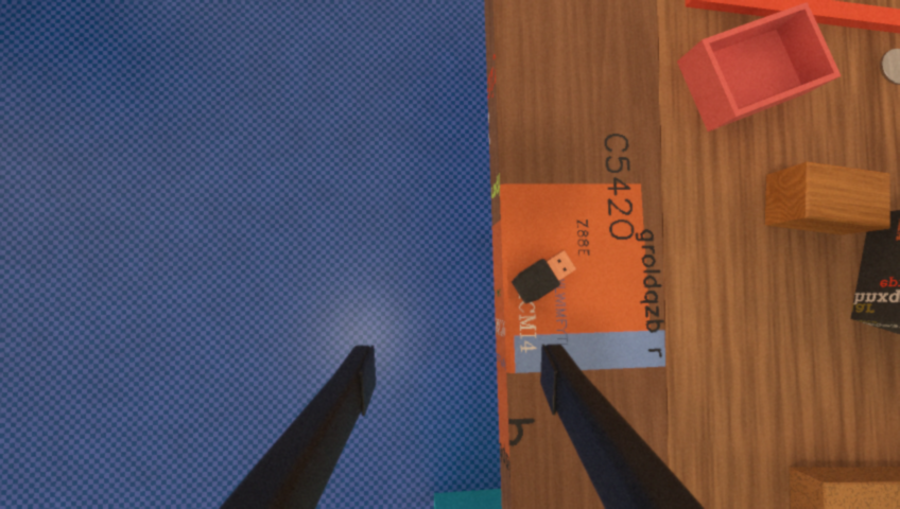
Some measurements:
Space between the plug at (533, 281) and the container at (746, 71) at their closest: 113 mm
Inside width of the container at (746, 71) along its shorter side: 39 mm
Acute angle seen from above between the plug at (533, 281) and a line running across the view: 32°
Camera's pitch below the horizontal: 83°
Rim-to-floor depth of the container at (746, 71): 18 mm
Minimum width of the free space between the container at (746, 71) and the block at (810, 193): 36 mm
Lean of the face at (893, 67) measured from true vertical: 90°
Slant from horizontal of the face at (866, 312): 90°
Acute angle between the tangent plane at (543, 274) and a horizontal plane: 0°
